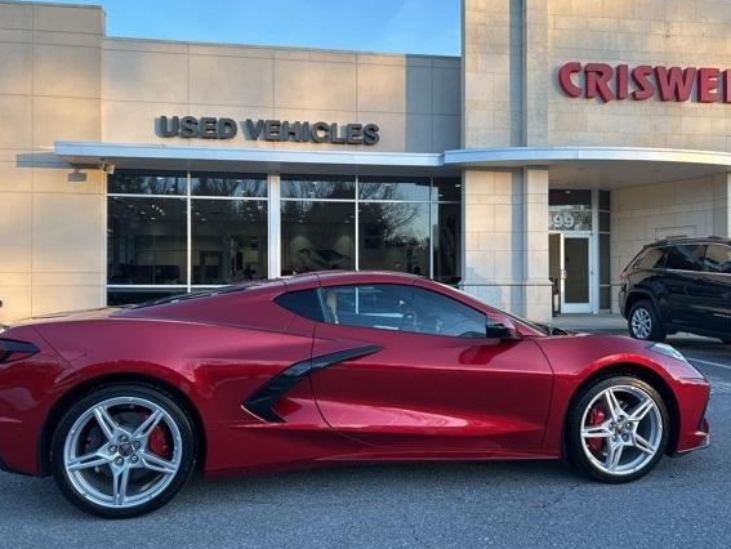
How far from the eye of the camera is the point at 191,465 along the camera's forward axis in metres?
3.78

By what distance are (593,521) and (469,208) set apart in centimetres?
1230

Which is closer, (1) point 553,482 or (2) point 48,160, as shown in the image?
(1) point 553,482

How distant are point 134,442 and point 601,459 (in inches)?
114

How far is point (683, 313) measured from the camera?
399 inches

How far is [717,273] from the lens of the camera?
9.60 meters

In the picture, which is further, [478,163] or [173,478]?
[478,163]

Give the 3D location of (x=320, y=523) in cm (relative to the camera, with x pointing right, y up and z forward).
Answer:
(-25, -139, 368)

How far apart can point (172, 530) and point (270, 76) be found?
13.6m

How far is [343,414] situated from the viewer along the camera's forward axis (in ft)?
12.8

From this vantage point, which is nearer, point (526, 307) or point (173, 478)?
point (173, 478)

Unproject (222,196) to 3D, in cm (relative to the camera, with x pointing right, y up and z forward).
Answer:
(-350, 191, 1611)

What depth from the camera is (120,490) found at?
371 centimetres

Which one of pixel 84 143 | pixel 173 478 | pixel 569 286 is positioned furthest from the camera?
pixel 569 286

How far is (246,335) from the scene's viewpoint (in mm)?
3933

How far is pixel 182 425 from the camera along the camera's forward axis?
3.73 m

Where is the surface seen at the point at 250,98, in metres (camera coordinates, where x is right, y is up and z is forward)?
(-2.72, 4.18, 15.66)

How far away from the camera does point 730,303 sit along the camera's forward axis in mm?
9345

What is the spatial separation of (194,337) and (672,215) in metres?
16.1

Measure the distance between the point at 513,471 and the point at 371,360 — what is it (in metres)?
1.44

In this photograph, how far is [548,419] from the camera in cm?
414

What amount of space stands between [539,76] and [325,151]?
5.35 m

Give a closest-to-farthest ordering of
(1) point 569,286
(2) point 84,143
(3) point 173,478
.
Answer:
(3) point 173,478 < (2) point 84,143 < (1) point 569,286
